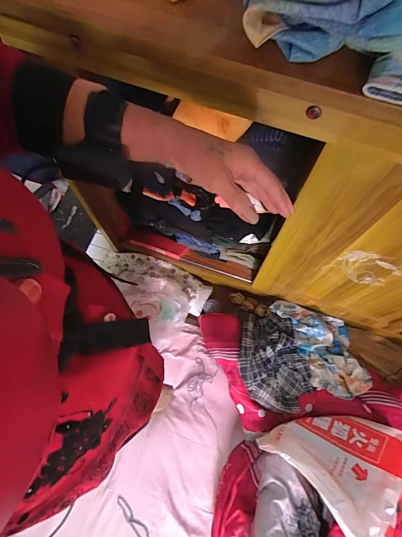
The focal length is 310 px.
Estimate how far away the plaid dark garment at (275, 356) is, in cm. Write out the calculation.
Endpoints: (252, 314), (290, 413)
Physical span ≈ 36.5 cm
Span in pixels = √((290 - 252)² + (413 - 314)²) = 106 px
Distance = focal length · physical span / span in pixels = 310 · 36.5 / 106 = 106.7 cm
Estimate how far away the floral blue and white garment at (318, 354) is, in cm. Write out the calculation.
Endpoints: (290, 302), (345, 399)
Physical span ≈ 40.6 cm
Span in pixels = √((345 - 290)² + (399 - 302)²) = 112 px
Distance = focal length · physical span / span in pixels = 310 · 40.6 / 112 = 112.4 cm
